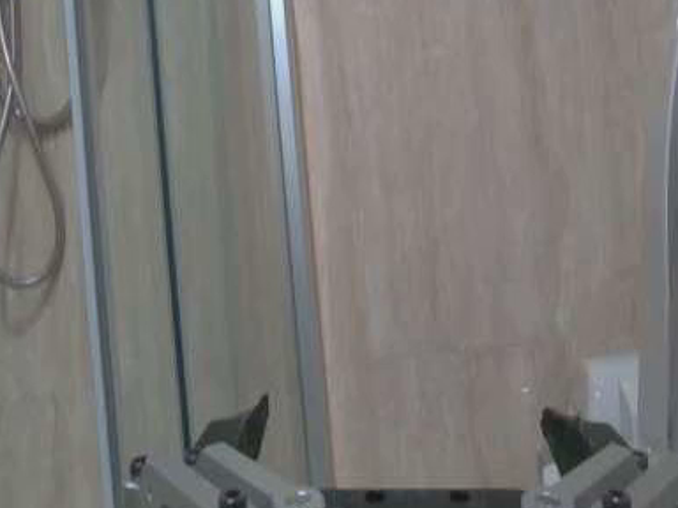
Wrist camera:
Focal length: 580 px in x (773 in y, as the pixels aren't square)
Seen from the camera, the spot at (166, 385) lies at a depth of 0.51 metres.
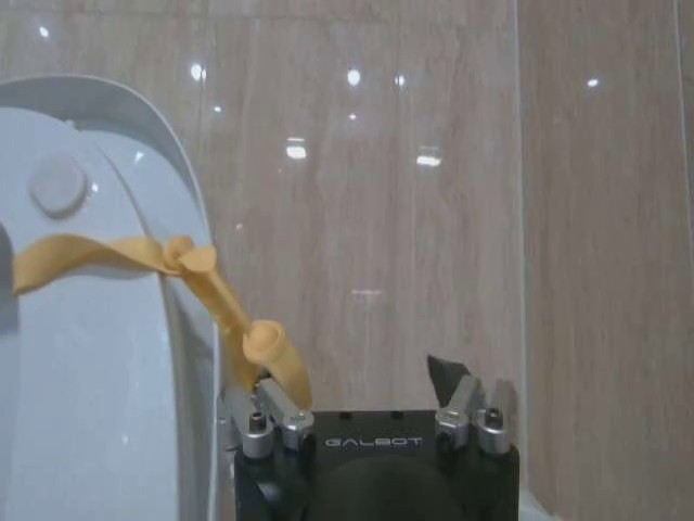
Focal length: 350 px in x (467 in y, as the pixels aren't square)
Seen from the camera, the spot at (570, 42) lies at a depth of 0.41 metres.
